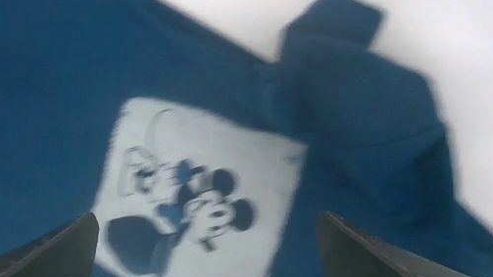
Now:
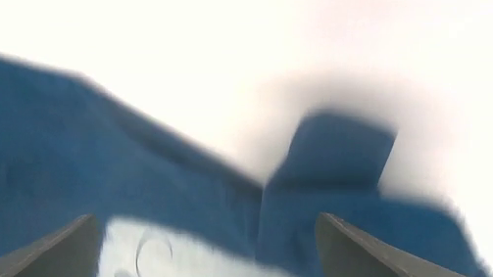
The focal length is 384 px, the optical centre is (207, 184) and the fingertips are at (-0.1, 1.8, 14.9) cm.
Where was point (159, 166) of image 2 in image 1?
[177, 49]
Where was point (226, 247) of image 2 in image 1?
[234, 119]
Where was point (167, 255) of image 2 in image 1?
[178, 129]
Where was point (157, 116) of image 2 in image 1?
[179, 5]
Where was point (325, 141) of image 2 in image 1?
[326, 18]
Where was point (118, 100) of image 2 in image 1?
out of view
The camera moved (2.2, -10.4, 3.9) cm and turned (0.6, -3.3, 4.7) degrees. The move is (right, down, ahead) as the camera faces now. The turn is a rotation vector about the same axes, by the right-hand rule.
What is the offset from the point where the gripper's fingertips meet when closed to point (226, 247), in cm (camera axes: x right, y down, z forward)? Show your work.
In image 1: (234, 119)
Lens distortion: small
Without the rotation = (234, 119) rotated by (-0.6, 3.3, -4.7) degrees = (251, 120)
Shift in y = 120 − 247 = -127 px
Pixels from centre = 120 − 184 = -64 px
Depth = (focal length × move down − pixels from centre × move ahead) ÷ shift = (384 × (-10.4) − (-64) × 3.9) ÷ (-127) = (-3993.6 − (-249.6)) ÷ (-127) = -3744 ÷ (-127) = 29.5 cm
Right of the camera = (x − centre x) × depth ÷ focal length = (226 − 207) × 29.5 ÷ 384 = 1.5 cm
Down from the camera = (y − centre y) × depth ÷ focal length = (247 − 184) × 29.5 ÷ 384 = 4.8 cm
From the fingertips = (right, down, depth) − fingertips = (1.5, 4.8, 29.5) − (-0.1, 1.8, 14.9) = (1.6, 3.0, 14.6) cm
Between the fingers? no
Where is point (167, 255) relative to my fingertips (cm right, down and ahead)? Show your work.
In image 1: (178, 129)
Lens distortion: small
Without the rotation = (178, 129) rotated by (-0.6, 3.3, -4.7) degrees = (196, 135)
Shift in y = 135 − 255 = -120 px
Pixels from centre = 135 − 184 = -49 px
Depth = (focal length × move down − pixels from centre × move ahead) ÷ shift = (384 × (-10.4) − (-49) × 3.9) ÷ (-120) = (-3993.6 − (-191.1)) ÷ (-120) = -3802.5 ÷ (-120) = 31.7 cm
Right of the camera = (x − centre x) × depth ÷ focal length = (167 − 207) × 31.7 ÷ 384 = -3.3 cm
Down from the camera = (y − centre y) × depth ÷ focal length = (255 − 184) × 31.7 ÷ 384 = 5.9 cm
From the fingertips = (right, down, depth) − fingertips = (-3.3, 5.9, 31.7) − (-0.1, 1.8, 14.9) = (-3.2, 4.1, 16.8) cm
Between the fingers? no
